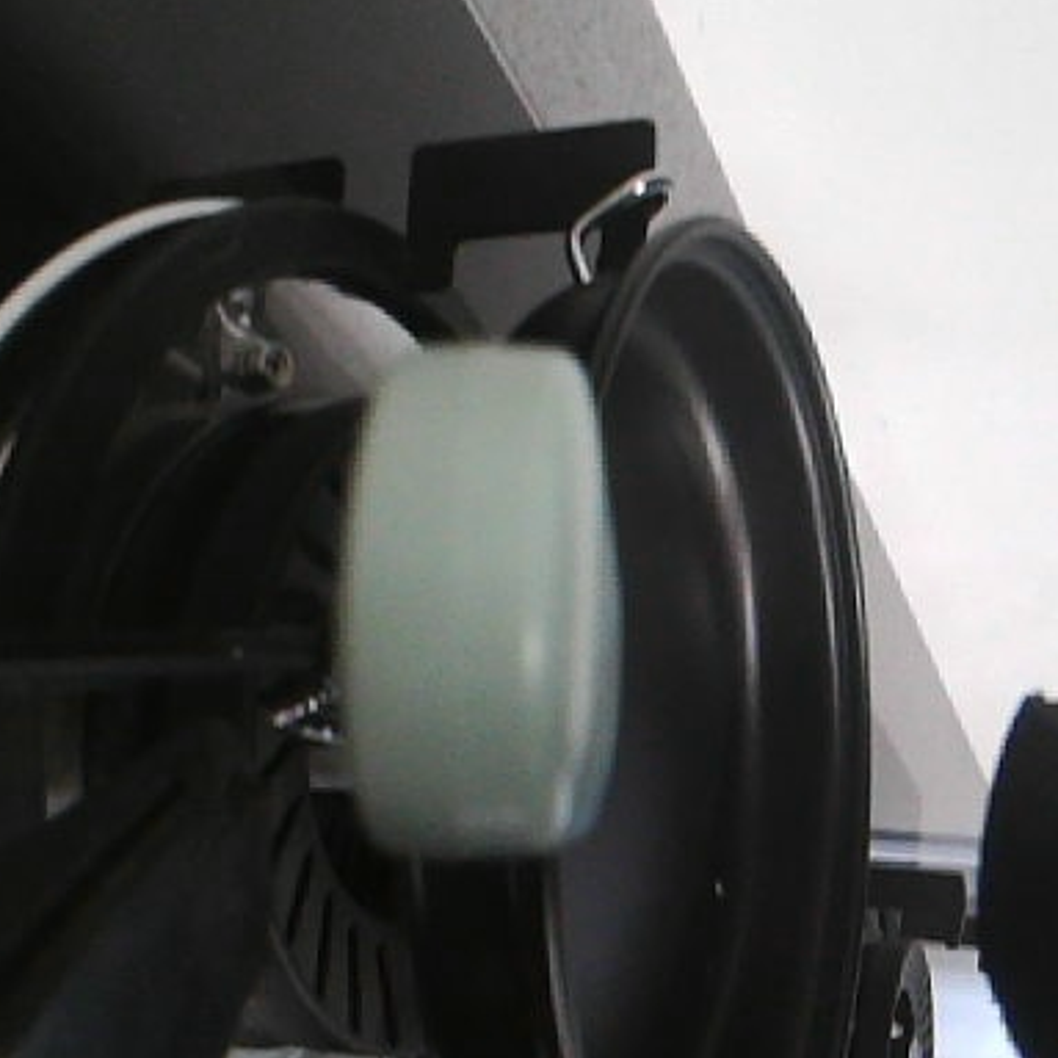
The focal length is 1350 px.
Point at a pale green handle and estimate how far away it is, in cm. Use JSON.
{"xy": [482, 589], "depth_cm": 11.0}
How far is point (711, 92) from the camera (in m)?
0.460
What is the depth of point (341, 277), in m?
0.241
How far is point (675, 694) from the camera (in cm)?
26.9
